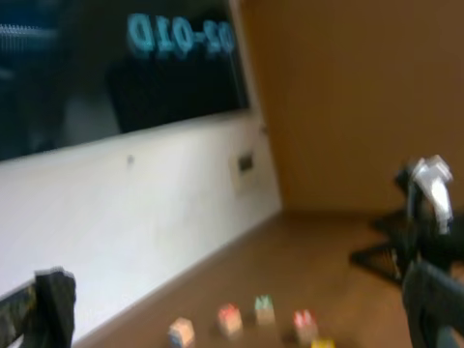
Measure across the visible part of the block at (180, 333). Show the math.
Real span ≈ 4.5 cm
Edges: (168, 333), (193, 333)
Span in pixels = 193 − 168 = 25 px
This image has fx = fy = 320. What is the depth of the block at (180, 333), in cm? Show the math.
Distance = focal length × real span ÷ span in pixels = 320 × 4.5 ÷ 25 = 57.6 cm
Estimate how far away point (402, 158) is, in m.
0.891
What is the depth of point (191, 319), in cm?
64.6
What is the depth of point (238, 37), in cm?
107.8
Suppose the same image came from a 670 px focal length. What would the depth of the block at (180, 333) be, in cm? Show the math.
Distance = focal length × real span ÷ span in pixels = 670 × 4.5 ÷ 25 = 120.6 cm
